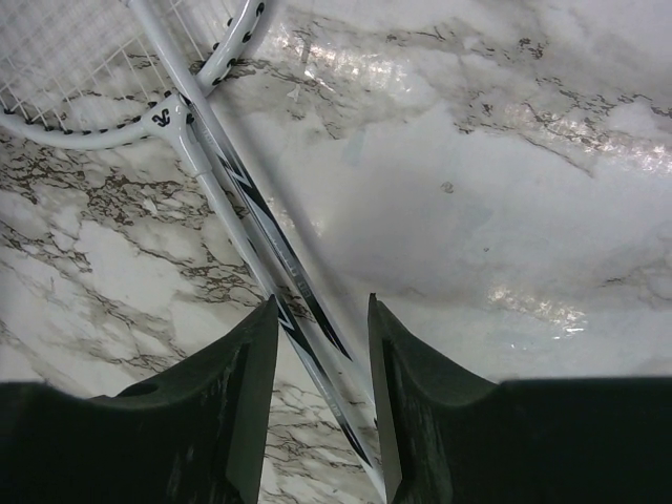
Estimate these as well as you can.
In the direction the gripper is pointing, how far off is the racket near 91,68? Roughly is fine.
0.09 meters
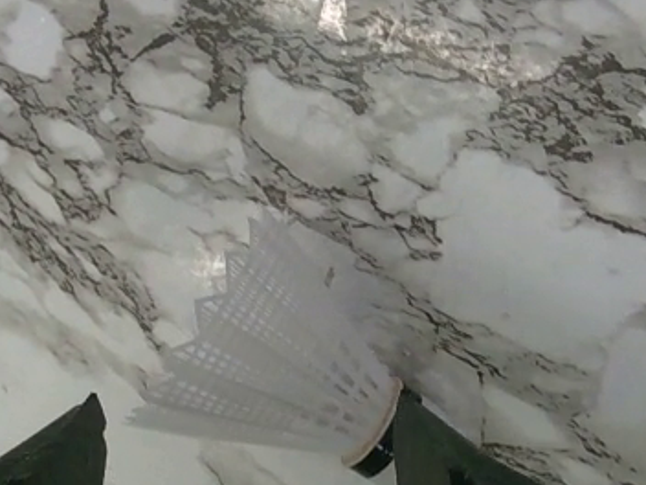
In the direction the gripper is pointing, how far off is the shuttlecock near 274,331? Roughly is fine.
0.03 meters
